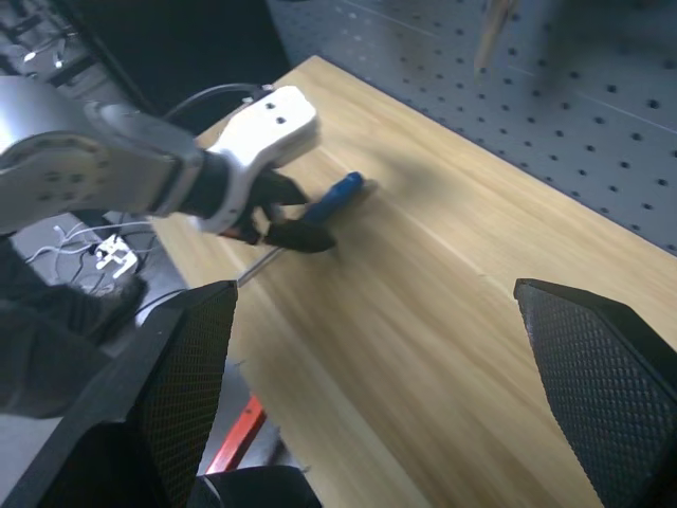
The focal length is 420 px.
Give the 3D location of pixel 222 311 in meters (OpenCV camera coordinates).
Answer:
(-0.025, 0.013, 0.093)

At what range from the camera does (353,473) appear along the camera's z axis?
26.8cm

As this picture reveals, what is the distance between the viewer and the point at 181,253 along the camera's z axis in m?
0.414

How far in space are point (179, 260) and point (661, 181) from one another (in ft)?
1.273

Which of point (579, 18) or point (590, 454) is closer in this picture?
point (590, 454)

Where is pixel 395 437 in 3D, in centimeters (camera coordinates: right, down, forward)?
(4.0, 12.0, 27.4)

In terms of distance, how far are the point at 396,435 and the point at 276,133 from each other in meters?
0.214

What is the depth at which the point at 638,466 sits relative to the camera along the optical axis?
64mm

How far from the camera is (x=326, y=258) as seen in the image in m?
0.360

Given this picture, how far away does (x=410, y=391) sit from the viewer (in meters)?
0.285

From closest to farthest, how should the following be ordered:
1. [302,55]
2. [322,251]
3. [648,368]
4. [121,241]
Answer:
[648,368] → [322,251] → [302,55] → [121,241]

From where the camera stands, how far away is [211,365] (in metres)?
0.085

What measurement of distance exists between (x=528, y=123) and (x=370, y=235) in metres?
0.148

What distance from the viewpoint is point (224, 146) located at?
0.953ft

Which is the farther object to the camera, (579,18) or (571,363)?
(579,18)

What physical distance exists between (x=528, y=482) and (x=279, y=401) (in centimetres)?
16.8

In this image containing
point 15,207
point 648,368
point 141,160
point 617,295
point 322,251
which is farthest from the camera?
point 322,251

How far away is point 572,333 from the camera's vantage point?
3.14 inches

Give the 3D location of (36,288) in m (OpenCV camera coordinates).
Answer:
(-0.734, 0.084, 1.023)

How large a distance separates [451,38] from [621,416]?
12.48 inches

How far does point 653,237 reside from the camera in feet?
0.923

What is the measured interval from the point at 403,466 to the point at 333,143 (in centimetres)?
30.6

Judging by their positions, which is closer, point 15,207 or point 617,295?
point 15,207
